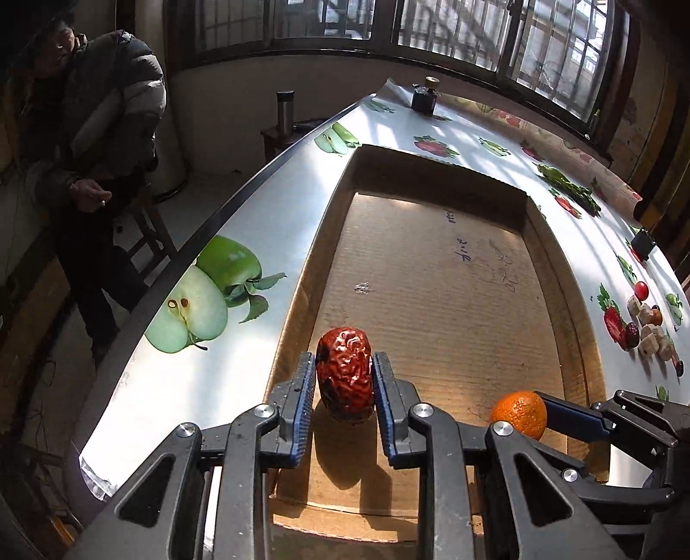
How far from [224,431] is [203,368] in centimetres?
6.7

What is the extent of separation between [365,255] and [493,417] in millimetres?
134

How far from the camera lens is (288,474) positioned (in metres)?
0.10

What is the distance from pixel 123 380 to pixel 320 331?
0.12m

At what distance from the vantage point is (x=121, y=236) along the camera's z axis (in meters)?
1.12

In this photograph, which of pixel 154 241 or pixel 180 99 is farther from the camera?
pixel 180 99

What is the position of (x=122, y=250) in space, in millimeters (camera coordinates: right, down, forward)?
(-651, -116, 571)

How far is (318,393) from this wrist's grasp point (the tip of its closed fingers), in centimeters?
2.2

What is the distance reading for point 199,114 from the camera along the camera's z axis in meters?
1.18

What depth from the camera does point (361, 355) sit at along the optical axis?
0.10 meters

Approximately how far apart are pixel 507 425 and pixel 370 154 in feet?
0.81

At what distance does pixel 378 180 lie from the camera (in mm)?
247

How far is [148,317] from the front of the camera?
12.3cm

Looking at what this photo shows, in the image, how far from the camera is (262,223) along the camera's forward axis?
0.18 meters

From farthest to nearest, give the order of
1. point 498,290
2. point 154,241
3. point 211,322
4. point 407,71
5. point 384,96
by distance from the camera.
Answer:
1. point 154,241
2. point 407,71
3. point 384,96
4. point 498,290
5. point 211,322

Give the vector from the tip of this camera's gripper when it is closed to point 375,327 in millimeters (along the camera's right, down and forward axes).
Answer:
(19, -13, 22)

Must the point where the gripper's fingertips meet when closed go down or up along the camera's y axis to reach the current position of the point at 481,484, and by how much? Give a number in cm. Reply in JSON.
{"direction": "down", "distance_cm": 2.2}

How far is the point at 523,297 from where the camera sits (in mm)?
178

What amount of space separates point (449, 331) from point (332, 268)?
8.7 centimetres

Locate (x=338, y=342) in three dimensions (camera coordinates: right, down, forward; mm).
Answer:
(-2, 21, 105)

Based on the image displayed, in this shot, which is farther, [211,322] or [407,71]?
[407,71]

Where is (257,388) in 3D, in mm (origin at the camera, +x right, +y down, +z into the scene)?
(-44, 50, 123)

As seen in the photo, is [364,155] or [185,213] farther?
[185,213]

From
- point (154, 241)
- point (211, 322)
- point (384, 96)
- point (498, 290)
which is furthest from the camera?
point (154, 241)

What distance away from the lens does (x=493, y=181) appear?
22.6 centimetres

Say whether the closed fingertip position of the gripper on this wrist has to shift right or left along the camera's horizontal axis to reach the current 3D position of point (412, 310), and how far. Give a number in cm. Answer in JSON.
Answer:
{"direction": "right", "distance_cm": 4.3}

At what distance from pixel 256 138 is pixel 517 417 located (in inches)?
63.92
